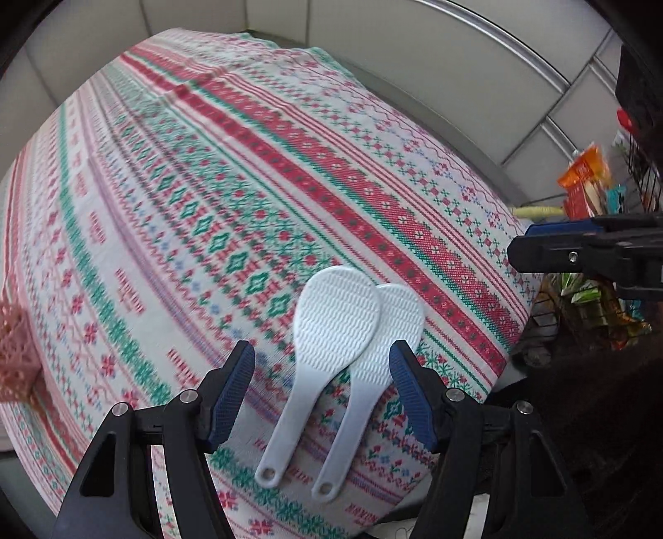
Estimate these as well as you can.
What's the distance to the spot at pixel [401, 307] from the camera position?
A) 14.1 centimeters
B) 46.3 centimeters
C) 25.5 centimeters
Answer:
A
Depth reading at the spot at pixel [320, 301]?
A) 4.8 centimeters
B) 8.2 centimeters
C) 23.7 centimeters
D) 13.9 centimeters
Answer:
D
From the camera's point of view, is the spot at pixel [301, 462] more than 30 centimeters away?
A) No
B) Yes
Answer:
A
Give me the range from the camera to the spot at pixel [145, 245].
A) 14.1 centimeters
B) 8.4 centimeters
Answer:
A
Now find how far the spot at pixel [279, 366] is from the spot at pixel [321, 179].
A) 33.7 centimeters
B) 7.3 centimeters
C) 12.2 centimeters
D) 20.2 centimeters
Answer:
C
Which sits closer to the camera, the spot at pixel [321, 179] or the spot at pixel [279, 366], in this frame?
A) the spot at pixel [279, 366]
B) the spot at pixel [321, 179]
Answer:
A
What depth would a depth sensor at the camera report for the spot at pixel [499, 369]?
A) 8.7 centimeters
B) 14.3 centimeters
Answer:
B
